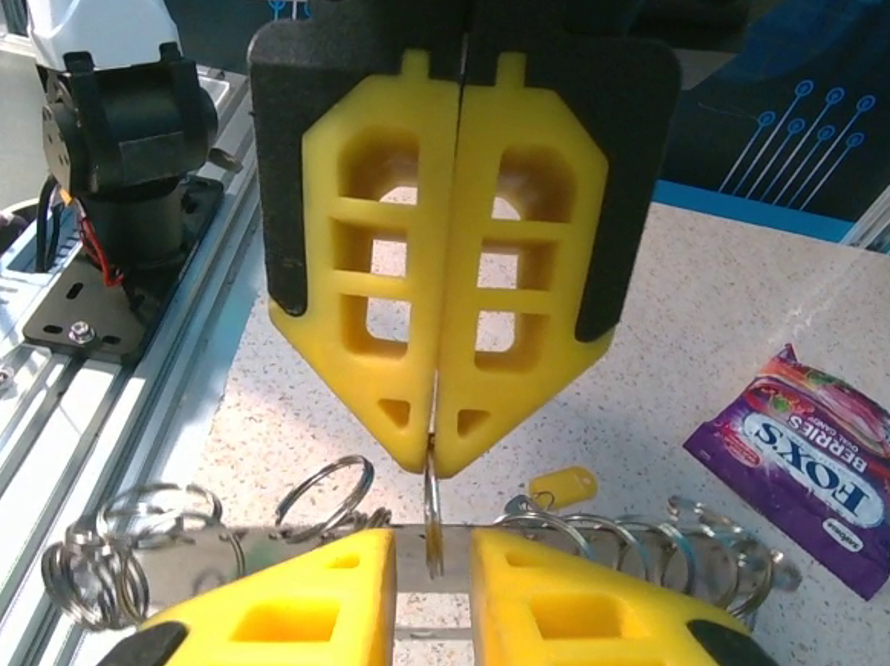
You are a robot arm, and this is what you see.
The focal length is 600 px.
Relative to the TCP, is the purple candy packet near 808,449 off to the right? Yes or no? yes
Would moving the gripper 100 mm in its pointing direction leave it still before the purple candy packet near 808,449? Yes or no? yes
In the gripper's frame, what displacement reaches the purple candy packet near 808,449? right by 260 mm, down by 177 mm, forward by 263 mm
